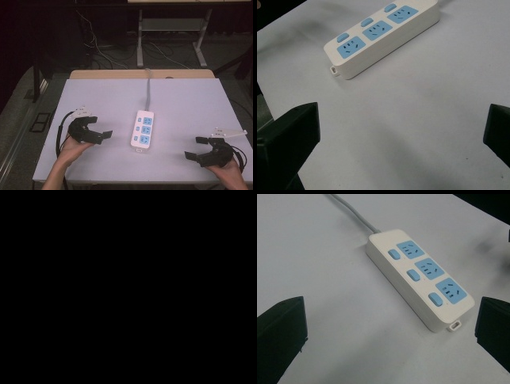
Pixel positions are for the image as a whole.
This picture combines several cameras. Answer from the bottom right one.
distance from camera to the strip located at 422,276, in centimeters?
About 23.2 centimetres from the camera.
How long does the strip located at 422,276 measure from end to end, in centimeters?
Around 16.7 centimetres, longest side.
